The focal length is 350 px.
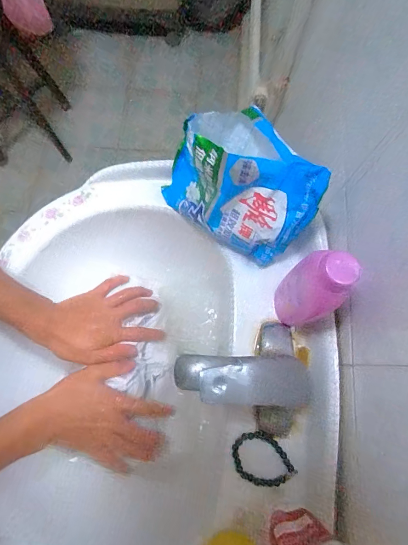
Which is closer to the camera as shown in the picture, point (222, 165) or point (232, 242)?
point (222, 165)

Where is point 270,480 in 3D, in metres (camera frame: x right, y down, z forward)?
(0.073, 0.229, 0.381)

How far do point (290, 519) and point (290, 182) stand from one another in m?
0.322

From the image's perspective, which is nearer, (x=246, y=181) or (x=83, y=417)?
(x=246, y=181)

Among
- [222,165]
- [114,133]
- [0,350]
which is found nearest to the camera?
[222,165]

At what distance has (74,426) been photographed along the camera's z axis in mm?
413

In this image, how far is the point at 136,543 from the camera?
1.309 ft

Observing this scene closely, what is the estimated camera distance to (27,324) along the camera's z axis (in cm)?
41.4

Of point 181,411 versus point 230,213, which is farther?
point 181,411

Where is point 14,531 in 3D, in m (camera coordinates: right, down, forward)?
(-0.214, 0.291, 0.388)

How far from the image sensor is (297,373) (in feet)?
1.308

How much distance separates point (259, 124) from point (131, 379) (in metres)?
0.364

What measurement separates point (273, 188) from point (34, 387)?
1.330 ft

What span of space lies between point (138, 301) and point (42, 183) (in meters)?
1.167

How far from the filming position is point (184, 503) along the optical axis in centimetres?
43.3

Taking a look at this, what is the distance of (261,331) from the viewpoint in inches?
16.84

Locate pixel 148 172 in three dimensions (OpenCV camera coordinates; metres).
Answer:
(-0.077, -0.139, 0.481)

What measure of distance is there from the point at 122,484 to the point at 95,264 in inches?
12.19

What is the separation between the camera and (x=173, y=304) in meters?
0.552

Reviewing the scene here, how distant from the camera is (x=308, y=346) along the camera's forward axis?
0.411 meters

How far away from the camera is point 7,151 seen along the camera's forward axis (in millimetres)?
1367

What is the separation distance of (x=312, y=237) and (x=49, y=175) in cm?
132.0

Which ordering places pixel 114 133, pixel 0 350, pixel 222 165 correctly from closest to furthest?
pixel 222 165 → pixel 0 350 → pixel 114 133
